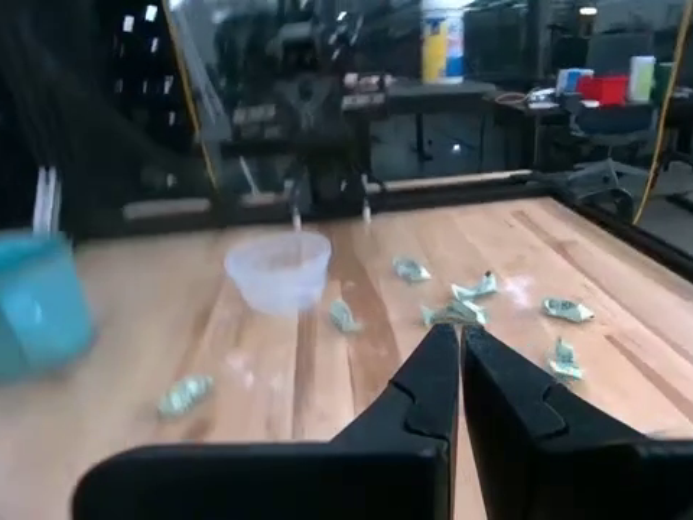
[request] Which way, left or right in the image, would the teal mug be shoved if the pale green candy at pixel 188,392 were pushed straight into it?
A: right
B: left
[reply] B
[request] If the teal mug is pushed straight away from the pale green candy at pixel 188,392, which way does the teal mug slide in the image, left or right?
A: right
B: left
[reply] B
